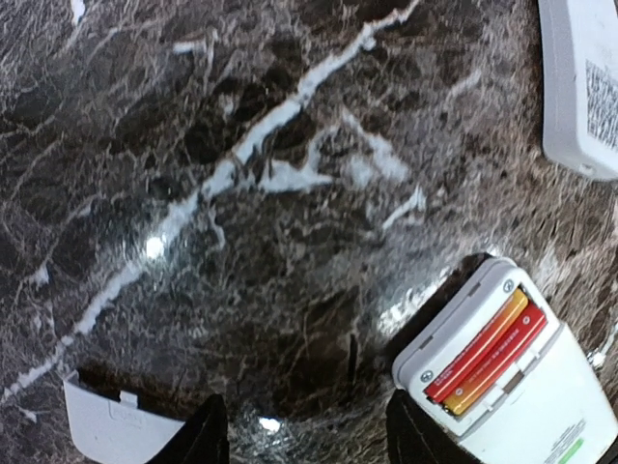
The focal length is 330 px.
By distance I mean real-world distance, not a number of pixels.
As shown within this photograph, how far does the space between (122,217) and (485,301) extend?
11.3 cm

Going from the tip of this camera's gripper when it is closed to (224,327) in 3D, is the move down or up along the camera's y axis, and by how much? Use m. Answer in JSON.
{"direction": "up", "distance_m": 0.025}

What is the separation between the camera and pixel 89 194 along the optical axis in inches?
3.67

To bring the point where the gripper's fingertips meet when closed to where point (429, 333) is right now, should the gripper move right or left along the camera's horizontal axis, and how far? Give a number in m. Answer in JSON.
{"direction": "right", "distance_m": 0.037}

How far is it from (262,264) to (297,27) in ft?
0.25

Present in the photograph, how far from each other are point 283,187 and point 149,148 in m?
0.04

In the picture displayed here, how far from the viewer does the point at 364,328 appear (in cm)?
9.8

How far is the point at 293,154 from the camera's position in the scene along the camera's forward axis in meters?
0.09

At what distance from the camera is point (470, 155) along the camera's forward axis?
9.6 cm

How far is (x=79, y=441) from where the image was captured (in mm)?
90

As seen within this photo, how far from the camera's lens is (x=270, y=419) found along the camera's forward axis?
10.0 centimetres

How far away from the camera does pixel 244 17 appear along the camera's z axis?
91 mm

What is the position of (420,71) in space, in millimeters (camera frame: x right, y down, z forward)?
(39, -52, 93)

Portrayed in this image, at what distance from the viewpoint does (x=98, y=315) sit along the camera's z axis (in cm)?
9.6

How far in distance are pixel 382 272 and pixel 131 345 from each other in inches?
3.35

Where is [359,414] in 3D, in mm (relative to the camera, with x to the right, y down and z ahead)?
(20, 61, 100)

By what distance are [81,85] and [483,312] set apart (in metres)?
0.15

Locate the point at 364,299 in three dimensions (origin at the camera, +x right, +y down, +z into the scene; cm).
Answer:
(1.9, 2.0, 9.8)

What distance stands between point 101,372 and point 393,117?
0.430 feet

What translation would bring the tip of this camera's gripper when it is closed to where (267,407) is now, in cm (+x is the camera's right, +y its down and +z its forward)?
(-1.3, 0.4, 0.7)

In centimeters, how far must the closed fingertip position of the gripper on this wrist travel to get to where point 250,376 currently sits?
2.1

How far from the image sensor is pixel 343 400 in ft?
0.33
